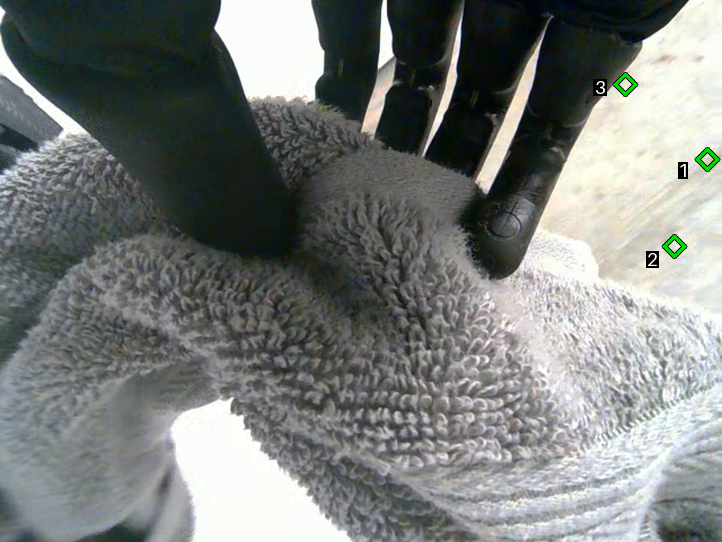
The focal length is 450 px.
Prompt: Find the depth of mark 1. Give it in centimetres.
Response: 59.8 centimeters

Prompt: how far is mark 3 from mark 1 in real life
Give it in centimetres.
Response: 17.3 centimeters

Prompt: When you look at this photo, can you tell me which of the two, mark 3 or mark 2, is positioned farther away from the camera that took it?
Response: mark 3

